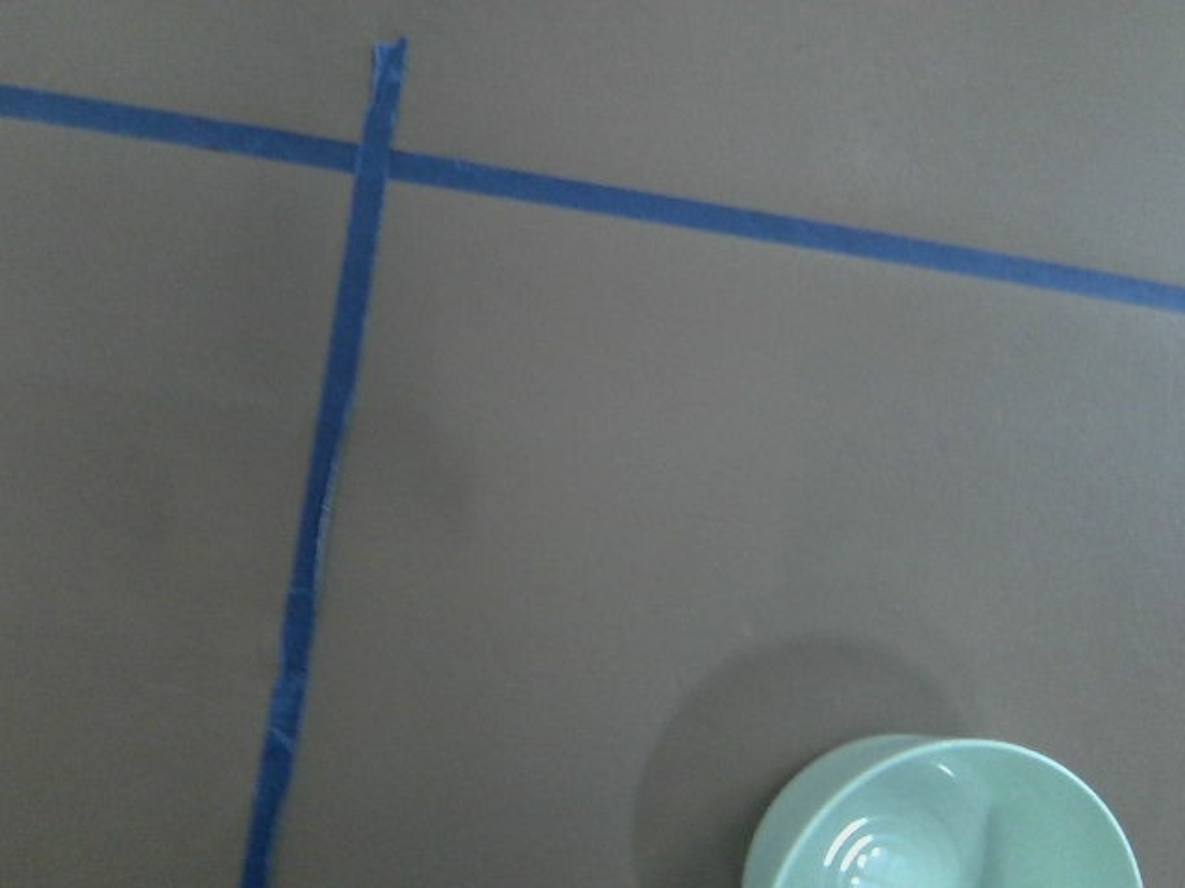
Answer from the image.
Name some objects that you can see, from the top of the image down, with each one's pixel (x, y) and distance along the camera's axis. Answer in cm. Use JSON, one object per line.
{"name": "blue tape", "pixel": [15, 102], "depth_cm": 25.3}
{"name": "blue tape", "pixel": [284, 724], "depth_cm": 25.5}

